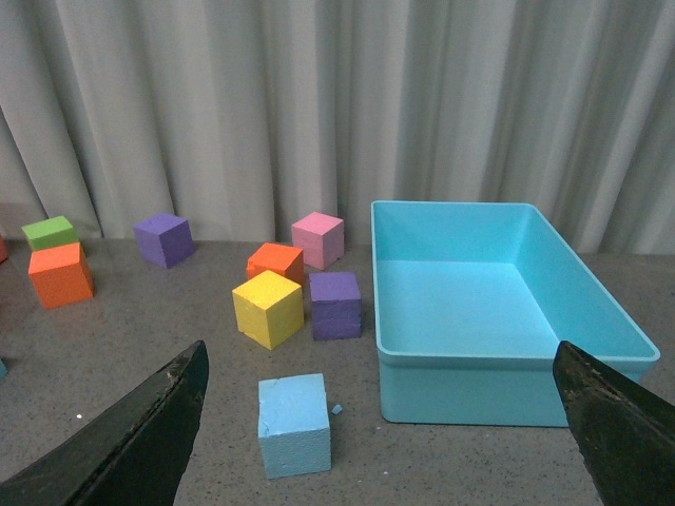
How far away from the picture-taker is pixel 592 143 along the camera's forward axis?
2.197 ft

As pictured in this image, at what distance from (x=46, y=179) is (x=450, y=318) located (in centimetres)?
66.0

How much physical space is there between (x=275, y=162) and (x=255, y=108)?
99 mm

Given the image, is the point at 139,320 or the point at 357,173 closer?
the point at 139,320

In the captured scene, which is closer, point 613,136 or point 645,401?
point 645,401

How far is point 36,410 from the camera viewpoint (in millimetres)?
424

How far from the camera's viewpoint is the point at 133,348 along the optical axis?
0.502 metres

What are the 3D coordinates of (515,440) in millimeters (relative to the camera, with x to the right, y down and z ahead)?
(166, 171, 390)

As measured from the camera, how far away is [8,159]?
66.3cm

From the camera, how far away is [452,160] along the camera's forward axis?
691 mm

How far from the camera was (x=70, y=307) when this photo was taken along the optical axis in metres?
0.574

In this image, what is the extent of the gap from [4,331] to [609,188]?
0.900 m

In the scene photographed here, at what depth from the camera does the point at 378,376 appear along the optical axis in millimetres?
460

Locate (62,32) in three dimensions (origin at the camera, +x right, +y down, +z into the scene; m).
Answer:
(-0.390, -0.320, 0.589)

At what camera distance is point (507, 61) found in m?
0.583

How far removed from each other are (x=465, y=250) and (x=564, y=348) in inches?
22.92

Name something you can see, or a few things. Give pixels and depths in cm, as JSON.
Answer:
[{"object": "turquoise bin", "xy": [496, 317], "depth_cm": 54.4}]
